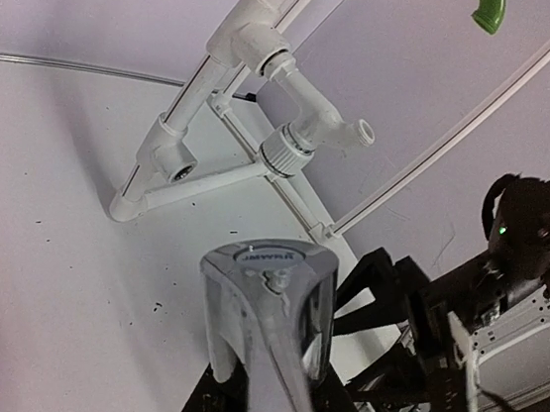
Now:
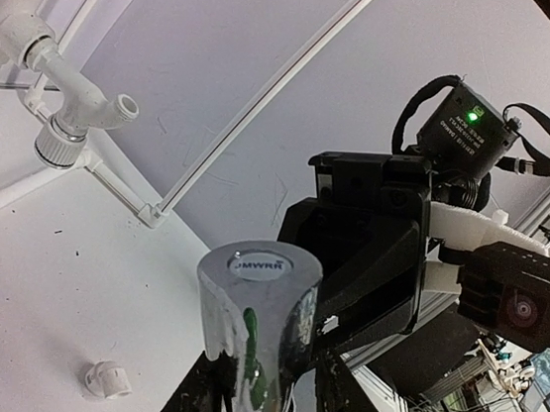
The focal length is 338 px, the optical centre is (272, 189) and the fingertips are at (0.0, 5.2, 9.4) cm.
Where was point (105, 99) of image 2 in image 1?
[342, 121]
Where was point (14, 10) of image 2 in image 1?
[254, 19]
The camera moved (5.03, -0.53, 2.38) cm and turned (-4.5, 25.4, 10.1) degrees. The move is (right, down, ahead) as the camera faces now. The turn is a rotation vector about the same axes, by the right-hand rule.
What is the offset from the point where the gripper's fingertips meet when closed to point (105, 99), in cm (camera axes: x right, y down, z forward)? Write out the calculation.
Match in image 1: (342, 121)
Lens distortion: too large to triangulate
Estimated depth ≈ 20.7 cm
Right of the camera ≈ -11.5 cm
Down from the camera ≈ -6.2 cm
Offset = (right, down, depth) - fingertips = (-11.5, -6.2, 20.7) - (0.0, 5.2, 9.4) = (-11.5, -11.4, 11.3) cm
Between the fingers? no
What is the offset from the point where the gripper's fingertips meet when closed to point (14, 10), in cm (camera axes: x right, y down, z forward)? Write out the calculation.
Match in image 1: (254, 19)
Lens distortion: too large to triangulate
Estimated depth ≈ 16.7 cm
Right of the camera ≈ -18.4 cm
Down from the camera ≈ -12.7 cm
Offset = (right, down, depth) - fingertips = (-18.4, -12.7, 16.7) - (0.0, 5.2, 9.4) = (-18.4, -17.9, 7.3) cm
Between the fingers? no
